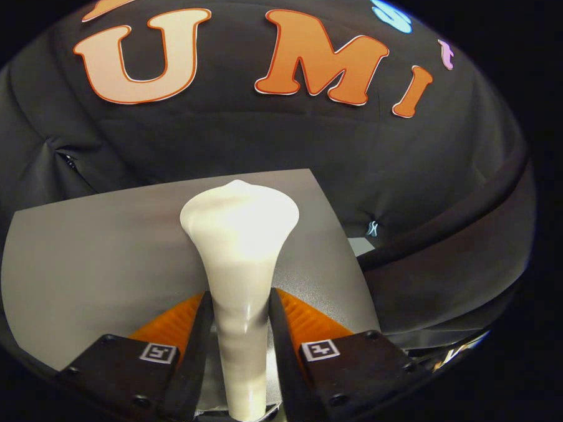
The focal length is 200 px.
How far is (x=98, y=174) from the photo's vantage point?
52.9 cm

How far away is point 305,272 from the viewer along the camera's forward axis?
0.616 feet

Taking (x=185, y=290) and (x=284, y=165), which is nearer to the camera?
(x=185, y=290)

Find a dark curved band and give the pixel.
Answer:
(447, 230)

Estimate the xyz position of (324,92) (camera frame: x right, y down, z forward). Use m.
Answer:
(0.141, -0.376, 0.476)

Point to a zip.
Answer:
(70, 162)

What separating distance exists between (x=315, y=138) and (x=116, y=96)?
0.613 metres

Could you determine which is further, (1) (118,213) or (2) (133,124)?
(2) (133,124)

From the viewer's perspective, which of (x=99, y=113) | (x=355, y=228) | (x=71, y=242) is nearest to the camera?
(x=71, y=242)

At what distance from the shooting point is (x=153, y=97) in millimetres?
369

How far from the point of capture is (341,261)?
20.2 cm

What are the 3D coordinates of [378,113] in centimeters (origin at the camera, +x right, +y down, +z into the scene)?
(35.7, -37.7, 57.7)

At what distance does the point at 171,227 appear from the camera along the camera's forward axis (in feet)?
0.590

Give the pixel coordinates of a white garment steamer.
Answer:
[240,230]

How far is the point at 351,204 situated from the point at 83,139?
1213 millimetres

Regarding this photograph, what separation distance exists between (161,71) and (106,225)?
17.56 inches

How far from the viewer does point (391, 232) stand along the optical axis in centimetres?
138.5

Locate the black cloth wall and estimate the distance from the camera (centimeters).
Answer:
(235,137), 55.4 centimeters

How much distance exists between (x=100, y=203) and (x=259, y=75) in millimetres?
470

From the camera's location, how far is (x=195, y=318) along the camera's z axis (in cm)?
9.3

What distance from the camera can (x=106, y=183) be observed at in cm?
57.6
